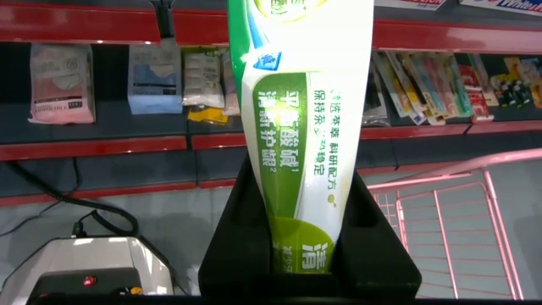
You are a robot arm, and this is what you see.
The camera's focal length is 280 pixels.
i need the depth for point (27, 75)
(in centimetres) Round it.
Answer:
around 65 centimetres
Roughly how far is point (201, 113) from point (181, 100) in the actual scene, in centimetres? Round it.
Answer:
around 6 centimetres
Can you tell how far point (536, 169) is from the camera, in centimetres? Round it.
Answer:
around 144 centimetres
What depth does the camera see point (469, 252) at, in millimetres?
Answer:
around 1292 millimetres
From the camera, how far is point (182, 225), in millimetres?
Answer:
around 1105 millimetres
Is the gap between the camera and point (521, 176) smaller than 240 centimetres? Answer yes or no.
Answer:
yes
